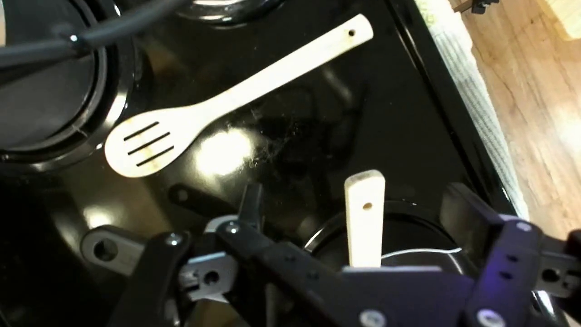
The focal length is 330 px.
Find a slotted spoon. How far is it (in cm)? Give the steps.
Pixel: (202, 113)
Opposite edges: (107, 161), (335, 57)
Span in the image = √((335 - 107)² + (161 - 57)²) = 251 px
True span ≈ 25.7 cm
Distance from the camera = focal length × true span / span in the image = 330 × 25.7 / 251 = 33.8 cm
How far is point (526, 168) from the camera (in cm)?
133.4
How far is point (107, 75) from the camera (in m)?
0.333
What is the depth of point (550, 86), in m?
1.297
